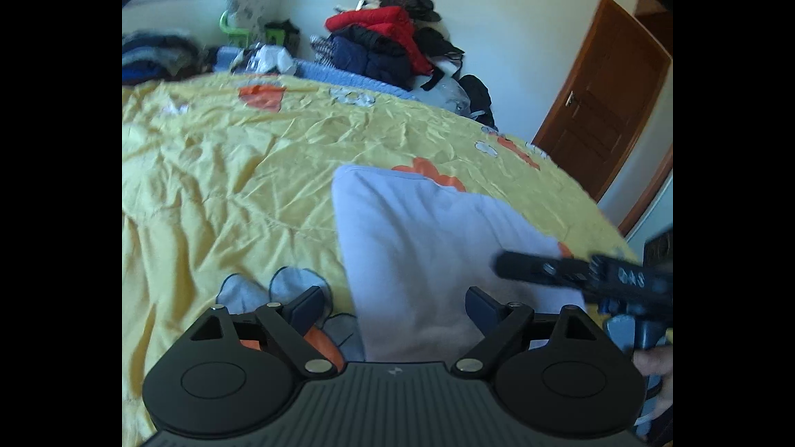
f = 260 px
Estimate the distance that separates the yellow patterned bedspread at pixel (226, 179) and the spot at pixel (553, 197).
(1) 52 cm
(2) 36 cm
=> 1
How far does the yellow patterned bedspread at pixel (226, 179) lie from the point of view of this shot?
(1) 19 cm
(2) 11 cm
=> 1
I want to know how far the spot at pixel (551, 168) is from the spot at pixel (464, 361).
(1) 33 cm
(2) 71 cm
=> 2
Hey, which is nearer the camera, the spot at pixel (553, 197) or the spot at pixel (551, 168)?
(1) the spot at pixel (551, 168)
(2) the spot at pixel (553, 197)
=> 2
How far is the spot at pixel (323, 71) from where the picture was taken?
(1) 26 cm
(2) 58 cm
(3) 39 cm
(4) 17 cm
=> 2
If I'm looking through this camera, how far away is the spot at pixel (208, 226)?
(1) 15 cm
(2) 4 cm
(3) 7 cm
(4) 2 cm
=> 1
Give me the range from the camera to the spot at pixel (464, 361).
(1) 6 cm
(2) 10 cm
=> 1
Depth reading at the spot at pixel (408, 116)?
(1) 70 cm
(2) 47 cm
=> 2
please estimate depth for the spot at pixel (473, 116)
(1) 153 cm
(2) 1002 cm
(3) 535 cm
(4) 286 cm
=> 1
